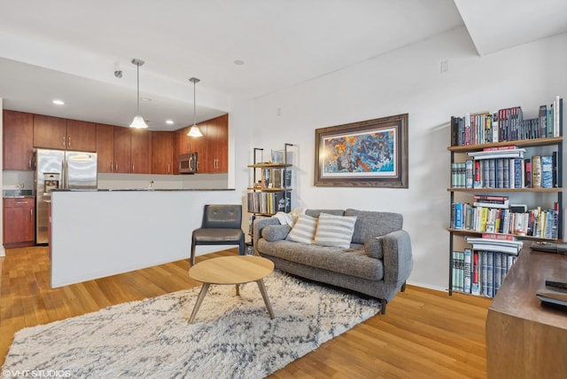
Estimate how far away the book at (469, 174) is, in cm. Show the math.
Endpoints: (469, 160), (469, 188)
Actual size ≈ 25.2 cm
Size in the image = 188 − 160 = 28 px
Focal length ≈ 280 px
Depth = focal length × actual size / size in the image = 280 × 25.2 / 28 = 252.0 cm
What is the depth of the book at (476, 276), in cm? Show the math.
Endpoints: (475, 251), (475, 295)
Actual size ≈ 39.2 cm
Size in the image = 295 − 251 = 44 px
Depth = focal length × actual size / size in the image = 280 × 39.2 / 44 = 249.5 cm
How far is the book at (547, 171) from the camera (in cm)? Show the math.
Endpoints: (547, 155), (547, 188)
Actual size ≈ 25.4 cm
Size in the image = 188 − 155 = 33 px
Depth = focal length × actual size / size in the image = 280 × 25.4 / 33 = 215.5 cm
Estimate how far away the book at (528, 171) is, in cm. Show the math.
Endpoints: (527, 158), (528, 188)
Actual size ≈ 23.9 cm
Size in the image = √((528 − 527)² + (188 − 158)²) = 30 px
Depth = focal length × actual size / size in the image = 280 × 23.9 / 30 = 223.1 cm
